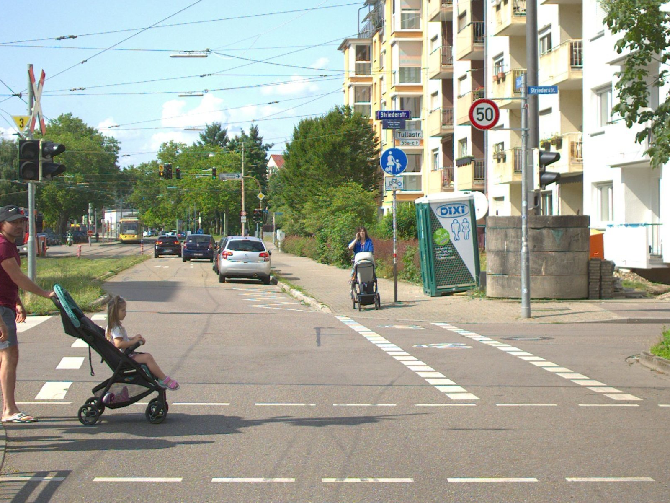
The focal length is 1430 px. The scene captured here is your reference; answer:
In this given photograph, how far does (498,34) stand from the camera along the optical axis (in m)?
58.2

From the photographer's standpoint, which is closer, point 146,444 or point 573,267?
point 146,444

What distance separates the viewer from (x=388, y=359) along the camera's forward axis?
56.8 ft

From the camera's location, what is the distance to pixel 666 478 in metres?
8.65

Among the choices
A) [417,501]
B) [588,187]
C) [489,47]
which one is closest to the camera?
[417,501]

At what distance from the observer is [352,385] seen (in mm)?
14053

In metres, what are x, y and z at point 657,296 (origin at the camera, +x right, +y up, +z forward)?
(6.92, -0.95, 30.97)

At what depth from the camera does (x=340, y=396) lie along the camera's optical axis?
13.3 meters

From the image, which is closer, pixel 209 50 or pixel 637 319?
pixel 637 319

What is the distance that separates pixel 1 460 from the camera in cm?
922

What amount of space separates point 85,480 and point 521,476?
2630 mm

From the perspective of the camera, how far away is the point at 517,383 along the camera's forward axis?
569 inches

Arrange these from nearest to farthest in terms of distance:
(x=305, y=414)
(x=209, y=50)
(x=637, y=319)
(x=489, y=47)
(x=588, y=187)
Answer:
(x=305, y=414)
(x=637, y=319)
(x=588, y=187)
(x=209, y=50)
(x=489, y=47)

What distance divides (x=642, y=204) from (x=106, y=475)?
105 feet

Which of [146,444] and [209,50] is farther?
[209,50]

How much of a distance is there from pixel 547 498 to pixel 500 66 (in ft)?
168

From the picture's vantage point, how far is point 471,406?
12.4m

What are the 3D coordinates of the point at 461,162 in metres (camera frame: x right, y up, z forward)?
(6.10, 4.24, 69.39)

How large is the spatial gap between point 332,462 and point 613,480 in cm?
179

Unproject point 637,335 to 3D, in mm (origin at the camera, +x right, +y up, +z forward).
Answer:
(4577, -1262, 21762)

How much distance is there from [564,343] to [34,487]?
12526mm

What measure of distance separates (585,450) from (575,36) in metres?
38.3

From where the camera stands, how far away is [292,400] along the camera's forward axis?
1284cm
